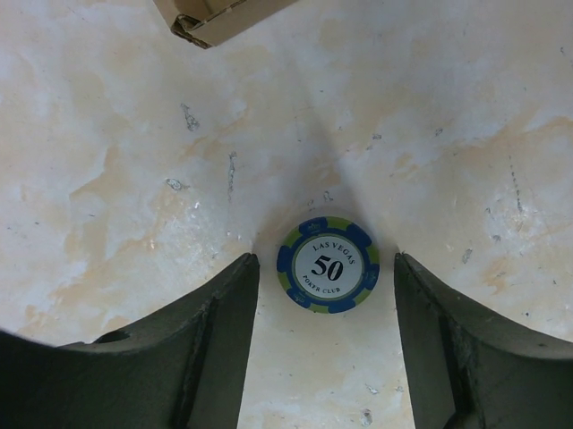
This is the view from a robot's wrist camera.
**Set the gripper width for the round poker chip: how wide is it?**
about 4.0 centimeters

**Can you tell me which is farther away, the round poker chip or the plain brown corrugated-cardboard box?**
the round poker chip

